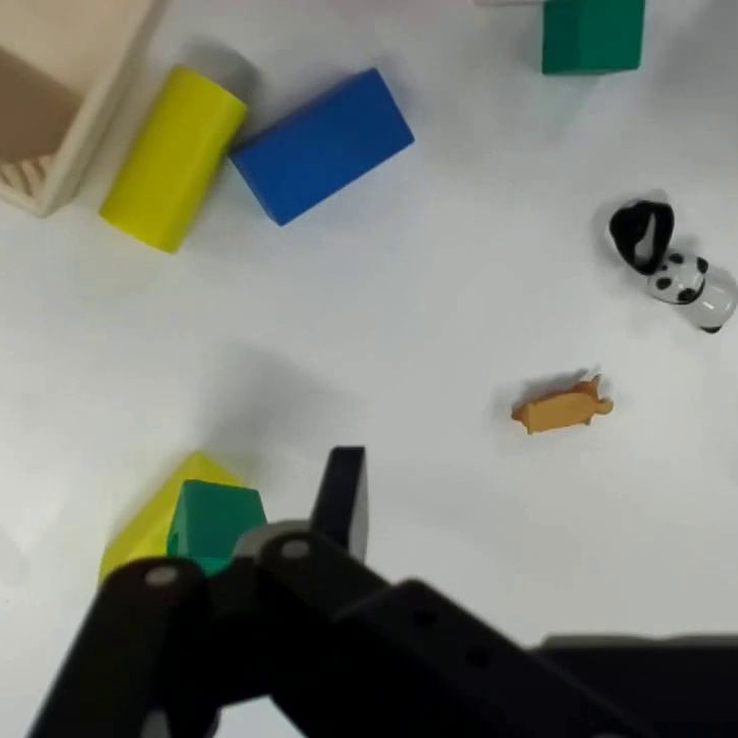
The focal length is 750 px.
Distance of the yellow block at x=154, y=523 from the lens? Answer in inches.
11.6
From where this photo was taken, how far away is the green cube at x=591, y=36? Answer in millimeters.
288
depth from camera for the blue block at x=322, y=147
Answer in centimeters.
26.9
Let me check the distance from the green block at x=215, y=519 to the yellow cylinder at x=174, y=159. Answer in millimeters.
125
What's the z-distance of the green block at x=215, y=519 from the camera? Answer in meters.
0.263
